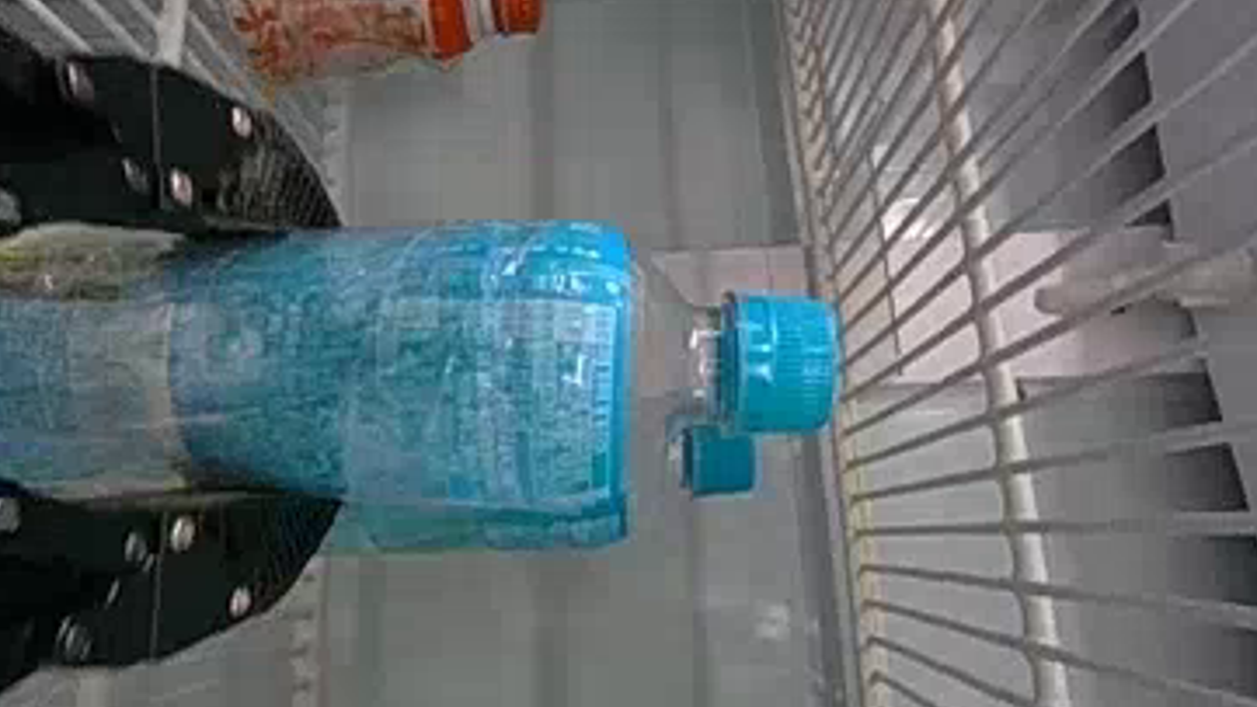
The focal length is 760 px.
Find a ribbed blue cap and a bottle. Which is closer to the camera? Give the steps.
Ribbed blue cap: pixel (708, 478), depth ≈ 26.2 cm
Bottle: pixel (342, 5), depth ≈ 30.8 cm
Comparison: 26.2 < 30.8
Closer: ribbed blue cap
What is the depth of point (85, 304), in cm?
14.4
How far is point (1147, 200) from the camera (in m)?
0.17
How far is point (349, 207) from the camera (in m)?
0.47
